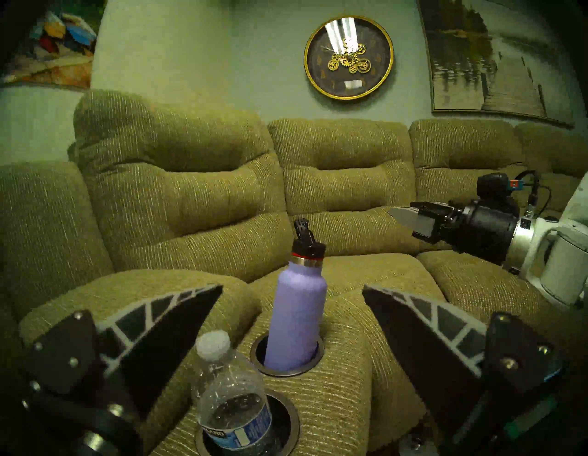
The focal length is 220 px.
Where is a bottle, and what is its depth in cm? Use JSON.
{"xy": [301, 292], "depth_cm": 29.5}
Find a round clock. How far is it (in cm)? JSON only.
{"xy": [350, 51], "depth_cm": 133.8}
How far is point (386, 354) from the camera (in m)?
0.420
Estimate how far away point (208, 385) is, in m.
0.139
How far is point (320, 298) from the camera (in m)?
0.306
